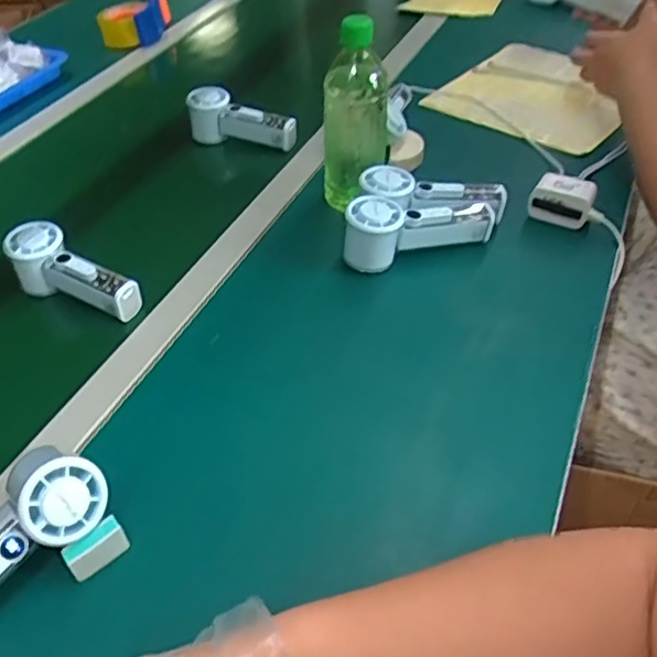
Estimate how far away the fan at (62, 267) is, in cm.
65.1
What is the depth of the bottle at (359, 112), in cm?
69.6
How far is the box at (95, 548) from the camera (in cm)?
44.5
